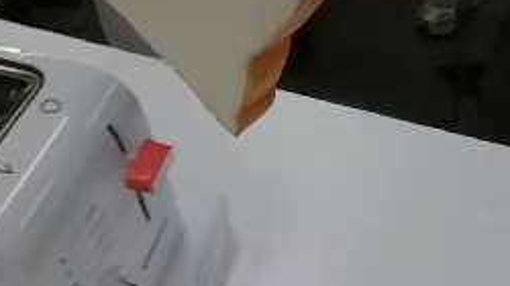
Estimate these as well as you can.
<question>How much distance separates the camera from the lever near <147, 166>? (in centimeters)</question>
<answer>~38.5 centimeters</answer>
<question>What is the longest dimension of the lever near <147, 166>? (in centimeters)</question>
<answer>~3.6 centimeters</answer>
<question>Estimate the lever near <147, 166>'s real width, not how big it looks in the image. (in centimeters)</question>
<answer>~2.0 centimeters</answer>
